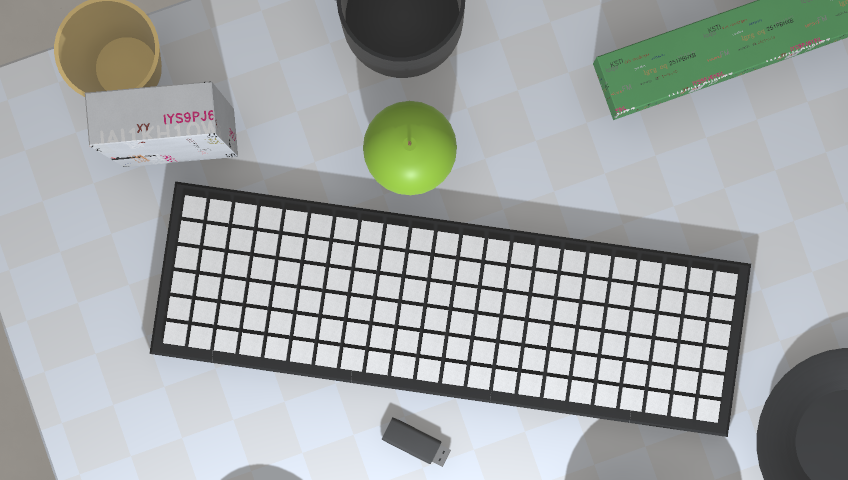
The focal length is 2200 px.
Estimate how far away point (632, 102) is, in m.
1.616
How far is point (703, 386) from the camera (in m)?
1.628
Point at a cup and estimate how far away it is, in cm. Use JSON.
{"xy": [107, 47], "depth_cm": 165.5}
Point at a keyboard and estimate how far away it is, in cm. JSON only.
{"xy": [451, 309], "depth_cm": 163.4}
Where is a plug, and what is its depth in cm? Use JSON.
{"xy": [415, 442], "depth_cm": 163.4}
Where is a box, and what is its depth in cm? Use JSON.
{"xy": [161, 124], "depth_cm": 148.2}
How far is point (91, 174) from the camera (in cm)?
165.4
